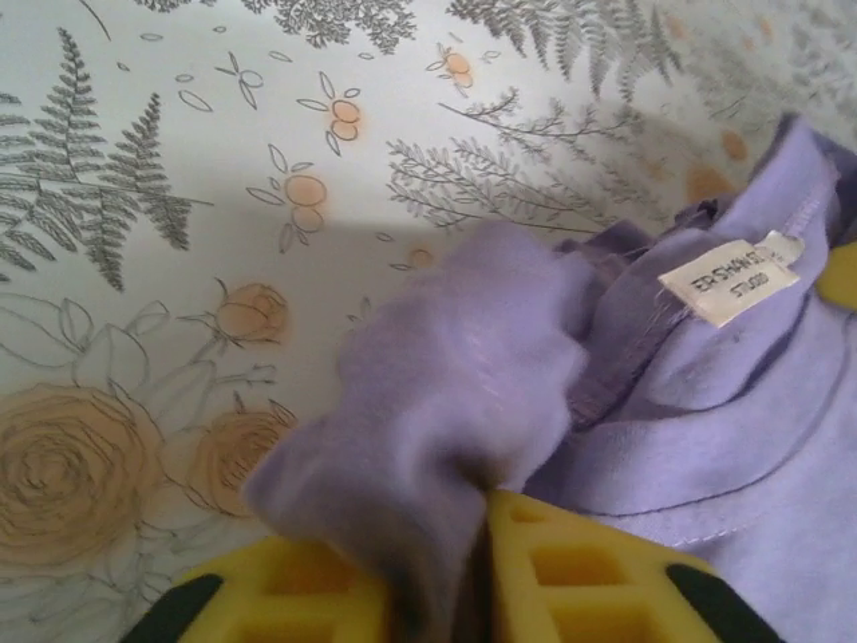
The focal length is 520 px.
Q: Based on the wrist camera image, which vertical direction must the end effector shift to point directly at the cream neck tag @ [737, 275]? Answer: Up
Does the cream neck tag @ [737, 275] lie left or right of the jaws? Answer: Right
Robot, how far forward along the tool axis is the cream neck tag @ [737, 275] from your fingertips? No need to be exact. Answer: 5 cm
